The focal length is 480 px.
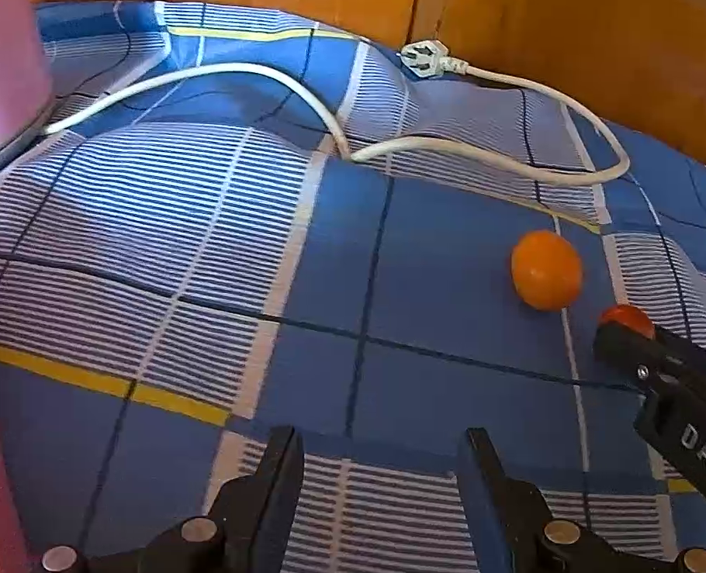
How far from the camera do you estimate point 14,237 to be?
0.624 feet

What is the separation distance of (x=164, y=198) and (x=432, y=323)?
0.140 metres

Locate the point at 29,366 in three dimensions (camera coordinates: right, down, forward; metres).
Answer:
(-0.126, 0.029, 0.153)

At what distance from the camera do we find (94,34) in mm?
324

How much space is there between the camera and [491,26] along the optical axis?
12.98 inches

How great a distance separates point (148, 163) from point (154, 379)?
0.119 metres

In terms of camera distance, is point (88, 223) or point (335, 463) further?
point (88, 223)

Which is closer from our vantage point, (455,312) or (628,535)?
(628,535)

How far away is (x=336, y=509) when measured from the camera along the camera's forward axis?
0.459 ft

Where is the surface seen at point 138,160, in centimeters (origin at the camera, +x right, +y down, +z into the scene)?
(-11.1, -6.6, 22.3)

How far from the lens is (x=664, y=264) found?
230 millimetres

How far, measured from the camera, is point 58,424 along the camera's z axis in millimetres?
140

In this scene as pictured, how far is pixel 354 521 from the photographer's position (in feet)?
0.453

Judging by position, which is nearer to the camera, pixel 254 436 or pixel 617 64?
pixel 254 436

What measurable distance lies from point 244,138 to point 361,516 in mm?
184

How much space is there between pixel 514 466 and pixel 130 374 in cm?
14.4

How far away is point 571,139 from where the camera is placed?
0.993 ft
